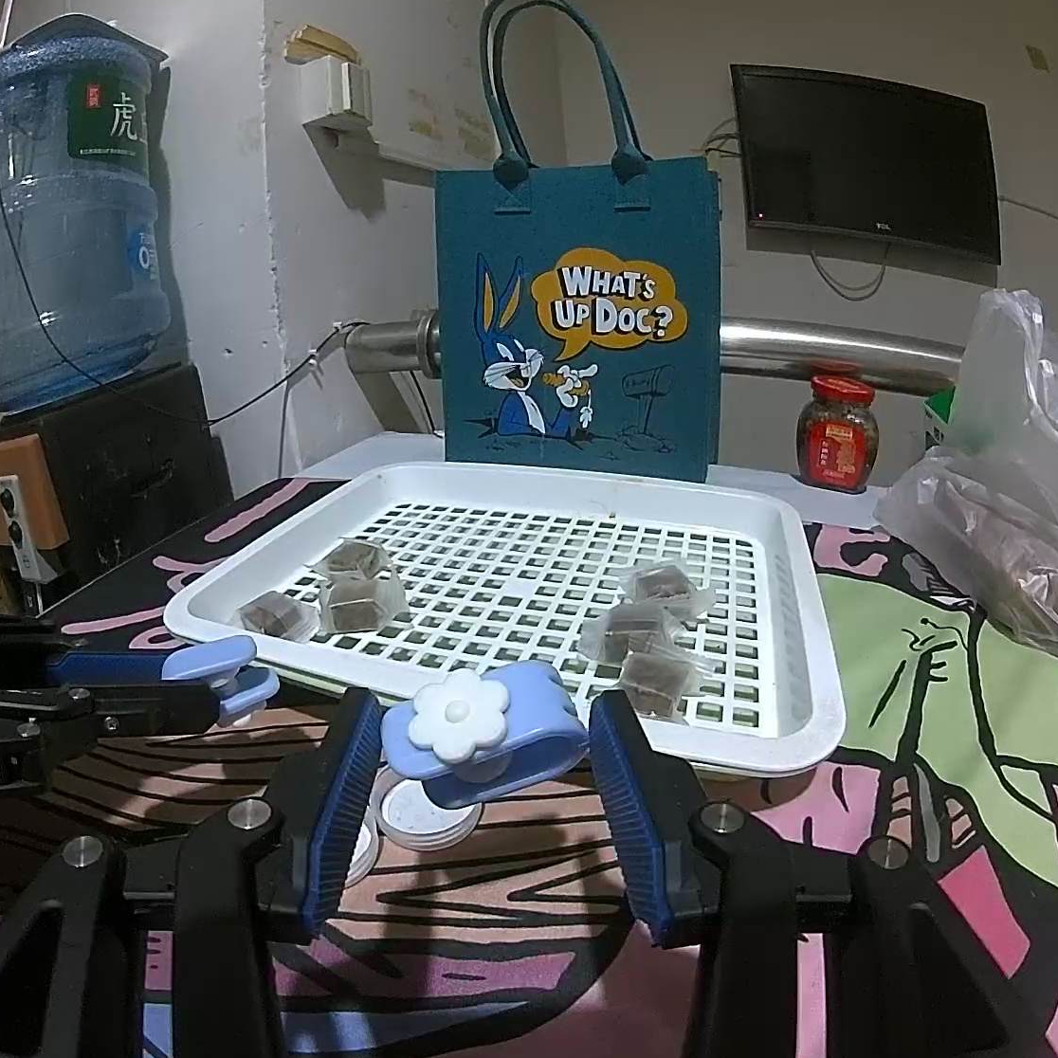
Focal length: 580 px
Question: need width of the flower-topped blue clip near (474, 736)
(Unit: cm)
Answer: 4.0 centimeters

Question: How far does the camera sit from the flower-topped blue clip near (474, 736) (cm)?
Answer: 11.1 centimeters

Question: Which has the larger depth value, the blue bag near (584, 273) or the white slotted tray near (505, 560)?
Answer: the blue bag

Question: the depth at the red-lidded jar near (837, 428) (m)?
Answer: 0.446 meters

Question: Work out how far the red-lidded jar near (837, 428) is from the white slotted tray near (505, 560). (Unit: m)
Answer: 0.340 meters

